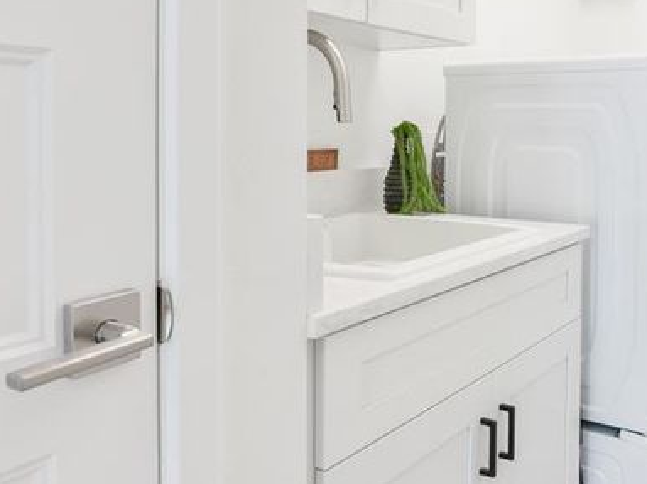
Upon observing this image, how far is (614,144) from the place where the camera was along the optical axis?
5.35 ft

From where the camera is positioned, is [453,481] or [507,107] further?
[507,107]

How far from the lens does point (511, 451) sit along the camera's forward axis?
1412 mm

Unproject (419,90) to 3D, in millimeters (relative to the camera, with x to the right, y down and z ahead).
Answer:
(294, -464, 2217)

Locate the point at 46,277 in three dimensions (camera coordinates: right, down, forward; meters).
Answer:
(-0.24, 0.03, 0.76)

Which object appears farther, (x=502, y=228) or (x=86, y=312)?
(x=502, y=228)

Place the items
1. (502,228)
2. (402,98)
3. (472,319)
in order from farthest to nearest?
(402,98), (502,228), (472,319)

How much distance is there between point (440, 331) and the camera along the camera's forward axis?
1.21m

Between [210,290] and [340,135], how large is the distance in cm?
112

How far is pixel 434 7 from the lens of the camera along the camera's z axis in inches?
61.3

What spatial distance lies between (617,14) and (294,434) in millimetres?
2642

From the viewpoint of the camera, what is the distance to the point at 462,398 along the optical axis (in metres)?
1.29

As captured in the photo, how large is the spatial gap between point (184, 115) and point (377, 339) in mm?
449

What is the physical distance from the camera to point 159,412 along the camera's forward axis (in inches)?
34.2

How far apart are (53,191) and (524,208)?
131 centimetres

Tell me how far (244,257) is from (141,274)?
13cm

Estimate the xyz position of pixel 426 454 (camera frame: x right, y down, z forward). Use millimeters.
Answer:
(171, 332, 1217)

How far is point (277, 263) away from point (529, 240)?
0.68 metres

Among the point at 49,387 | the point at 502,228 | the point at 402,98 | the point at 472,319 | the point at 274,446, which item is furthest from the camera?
the point at 402,98

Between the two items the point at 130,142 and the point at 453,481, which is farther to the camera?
the point at 453,481

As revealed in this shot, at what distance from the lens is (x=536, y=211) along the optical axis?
1803 mm

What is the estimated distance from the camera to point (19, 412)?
756 millimetres

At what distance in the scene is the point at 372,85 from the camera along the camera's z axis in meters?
2.03
